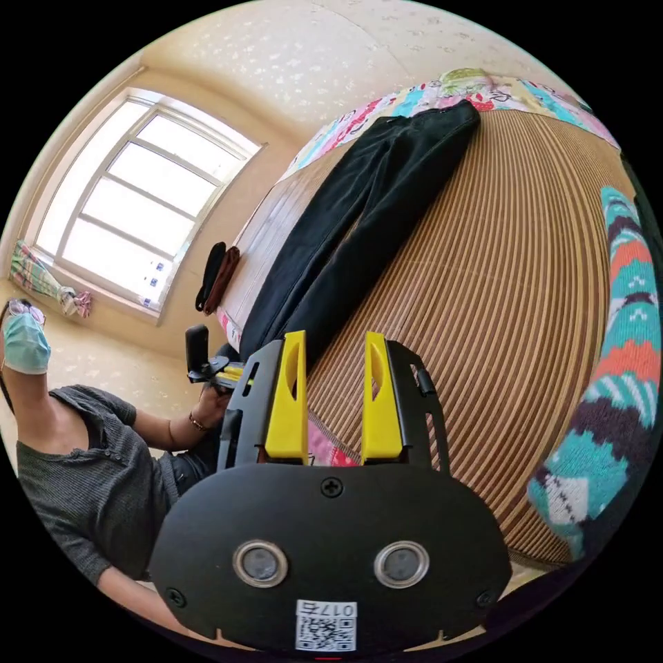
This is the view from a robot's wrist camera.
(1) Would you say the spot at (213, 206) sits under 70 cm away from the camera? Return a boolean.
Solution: false
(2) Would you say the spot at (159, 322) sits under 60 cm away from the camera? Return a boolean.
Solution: false
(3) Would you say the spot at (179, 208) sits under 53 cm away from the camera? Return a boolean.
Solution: false
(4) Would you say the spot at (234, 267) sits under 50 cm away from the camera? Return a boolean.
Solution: false
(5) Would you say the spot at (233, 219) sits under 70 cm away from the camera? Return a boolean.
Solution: false
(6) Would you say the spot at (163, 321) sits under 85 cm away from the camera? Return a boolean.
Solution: false
